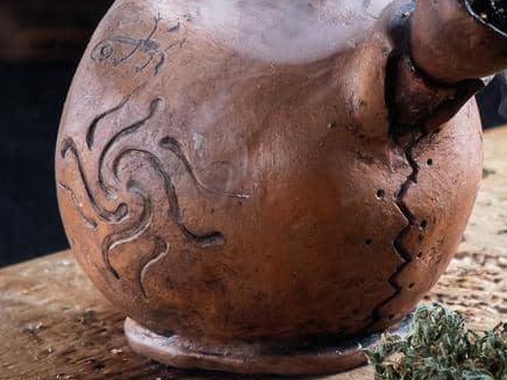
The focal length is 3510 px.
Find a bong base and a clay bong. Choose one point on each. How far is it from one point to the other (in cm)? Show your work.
Bong base: at (252, 352), depth ≈ 61.7 cm
Clay bong: at (280, 14), depth ≈ 60.4 cm
Difference across the image ≈ 6.0 cm
Depth difference = 61.7 − 60.4 = 1.3 cm
Distance = √(difference across the image² + depth difference²) = √(6.0² + 1.3²) = 6.1 cm
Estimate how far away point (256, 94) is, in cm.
59.8
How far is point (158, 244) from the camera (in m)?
0.604
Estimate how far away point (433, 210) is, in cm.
61.1
